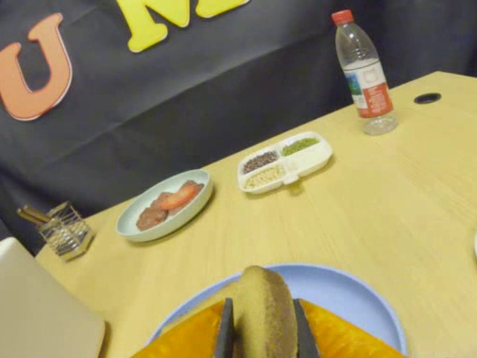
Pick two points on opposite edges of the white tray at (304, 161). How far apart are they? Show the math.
Real size ~ 17.1 cm
Edges: (237, 181), (329, 144)
Size in the image = sqrt((329 - 237)**2 + (181 - 144)**2) = 99 px
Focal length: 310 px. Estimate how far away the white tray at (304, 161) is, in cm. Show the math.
Depth = focal length * real size / size in the image = 310 * 17.1 / 99 = 53.5 cm
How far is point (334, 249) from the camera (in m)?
0.29
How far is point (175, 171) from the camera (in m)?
0.82
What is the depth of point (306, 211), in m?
0.38
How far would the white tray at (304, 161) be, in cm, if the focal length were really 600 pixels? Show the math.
Depth = focal length * real size / size in the image = 600 * 17.1 / 99 = 103.6 cm
